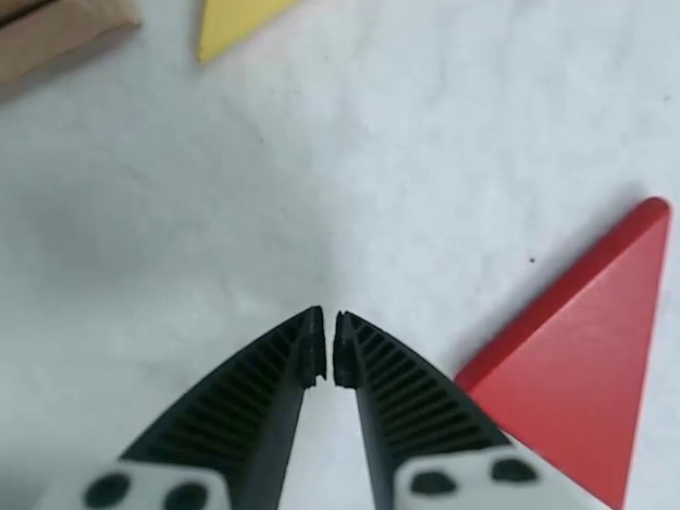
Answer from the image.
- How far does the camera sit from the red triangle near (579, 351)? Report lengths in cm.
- approximately 11.9 cm
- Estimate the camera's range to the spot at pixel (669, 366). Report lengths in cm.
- approximately 12.6 cm
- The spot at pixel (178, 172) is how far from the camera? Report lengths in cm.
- approximately 11.4 cm
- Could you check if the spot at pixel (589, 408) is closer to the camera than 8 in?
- yep
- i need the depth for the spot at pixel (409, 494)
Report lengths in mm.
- approximately 69 mm
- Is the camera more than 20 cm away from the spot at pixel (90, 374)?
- nope
